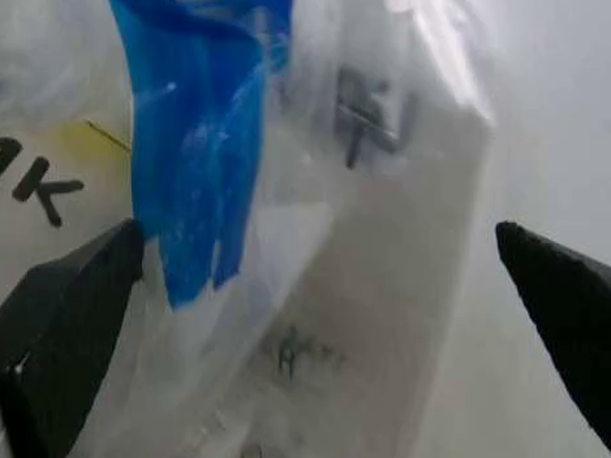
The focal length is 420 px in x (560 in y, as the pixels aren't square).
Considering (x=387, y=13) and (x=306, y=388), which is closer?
(x=387, y=13)

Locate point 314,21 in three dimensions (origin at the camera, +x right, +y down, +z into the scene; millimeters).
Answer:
(5, -94, 253)

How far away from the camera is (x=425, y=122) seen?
23.1 cm

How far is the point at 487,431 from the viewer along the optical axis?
0.287 m

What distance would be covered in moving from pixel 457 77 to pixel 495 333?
12.7cm

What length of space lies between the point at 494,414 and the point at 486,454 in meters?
0.024

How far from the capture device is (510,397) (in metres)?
0.278

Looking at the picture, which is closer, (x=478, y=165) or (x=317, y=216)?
(x=478, y=165)

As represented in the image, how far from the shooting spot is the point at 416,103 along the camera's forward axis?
0.232 m

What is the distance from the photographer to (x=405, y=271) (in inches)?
10.30

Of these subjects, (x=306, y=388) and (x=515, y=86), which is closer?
(x=515, y=86)

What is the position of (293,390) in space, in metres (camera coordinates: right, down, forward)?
(-0.009, 0.091, 0.317)

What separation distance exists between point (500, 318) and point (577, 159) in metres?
0.081

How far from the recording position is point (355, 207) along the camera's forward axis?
0.263 m

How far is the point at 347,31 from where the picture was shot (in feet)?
0.807

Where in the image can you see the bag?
[193,159]

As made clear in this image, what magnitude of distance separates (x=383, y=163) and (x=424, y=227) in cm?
3.6

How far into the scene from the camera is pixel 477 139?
0.225m
